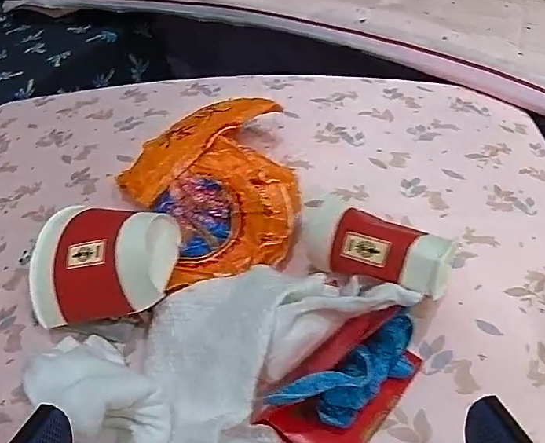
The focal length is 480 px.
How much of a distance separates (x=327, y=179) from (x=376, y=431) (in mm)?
214

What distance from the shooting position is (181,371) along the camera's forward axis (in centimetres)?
25.0

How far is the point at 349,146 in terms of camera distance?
425 mm

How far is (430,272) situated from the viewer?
9.59 inches

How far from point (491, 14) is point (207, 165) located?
0.531 m

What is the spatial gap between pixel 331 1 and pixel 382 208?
13.77 inches

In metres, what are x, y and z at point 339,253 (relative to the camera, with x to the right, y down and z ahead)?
(0.039, 0.018, 0.277)

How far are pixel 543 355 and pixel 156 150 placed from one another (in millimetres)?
307

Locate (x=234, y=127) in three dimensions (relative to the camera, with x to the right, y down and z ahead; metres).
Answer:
(-0.029, -0.071, 0.362)

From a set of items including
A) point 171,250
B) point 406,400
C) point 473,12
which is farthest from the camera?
point 473,12

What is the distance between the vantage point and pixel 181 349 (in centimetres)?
25.7

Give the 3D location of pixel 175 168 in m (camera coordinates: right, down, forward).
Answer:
(-0.068, -0.038, 0.337)

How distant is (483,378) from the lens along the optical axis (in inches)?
10.17

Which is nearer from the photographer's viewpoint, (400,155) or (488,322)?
(488,322)

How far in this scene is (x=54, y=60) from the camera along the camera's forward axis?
0.683 m

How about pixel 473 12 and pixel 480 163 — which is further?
pixel 473 12

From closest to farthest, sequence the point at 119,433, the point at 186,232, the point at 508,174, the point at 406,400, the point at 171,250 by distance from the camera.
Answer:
1. the point at 119,433
2. the point at 406,400
3. the point at 171,250
4. the point at 186,232
5. the point at 508,174

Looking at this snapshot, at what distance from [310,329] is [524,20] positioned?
0.635 m

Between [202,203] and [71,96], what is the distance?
0.320 meters

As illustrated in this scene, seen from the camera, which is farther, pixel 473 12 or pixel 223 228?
pixel 473 12

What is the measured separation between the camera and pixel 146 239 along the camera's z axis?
25.8 centimetres

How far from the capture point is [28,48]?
73.6 centimetres

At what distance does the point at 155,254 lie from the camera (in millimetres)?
267
